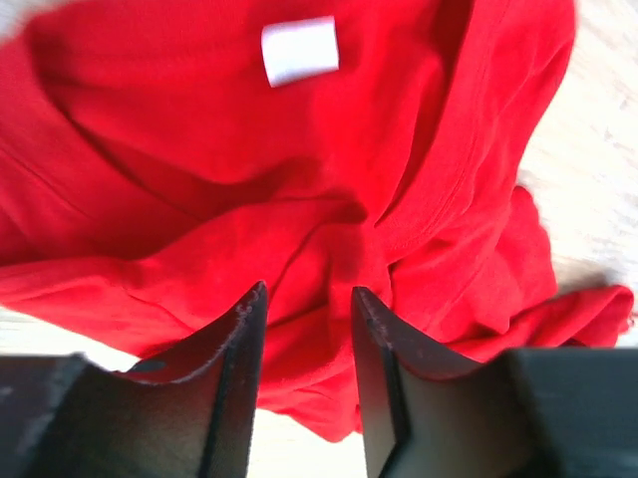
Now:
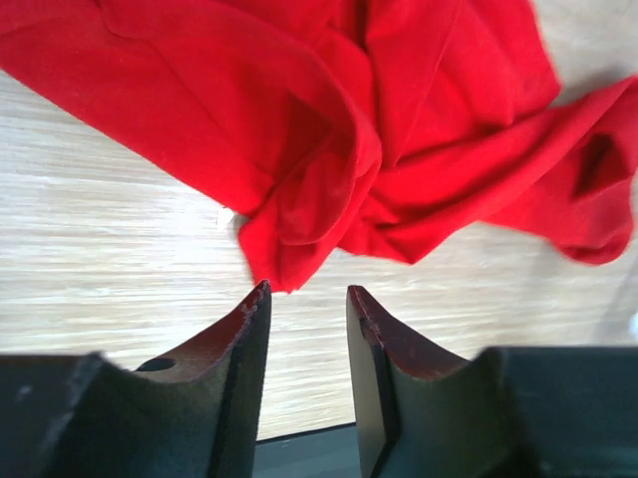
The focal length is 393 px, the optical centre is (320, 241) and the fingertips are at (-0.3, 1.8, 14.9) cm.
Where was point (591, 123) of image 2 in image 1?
[577, 329]
